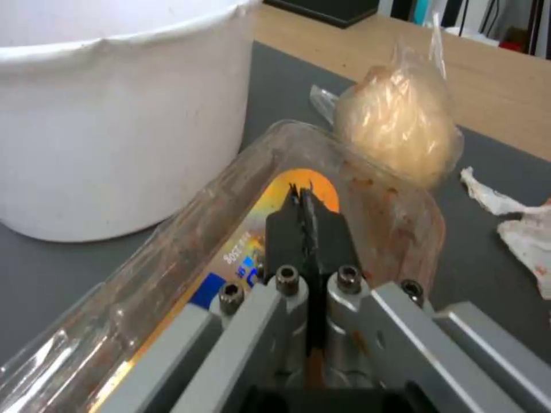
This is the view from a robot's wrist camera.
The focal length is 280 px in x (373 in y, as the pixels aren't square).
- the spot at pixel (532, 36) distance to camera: 187 cm
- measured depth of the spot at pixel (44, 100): 11 cm
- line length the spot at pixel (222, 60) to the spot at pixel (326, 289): 11 cm
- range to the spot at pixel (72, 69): 10 cm
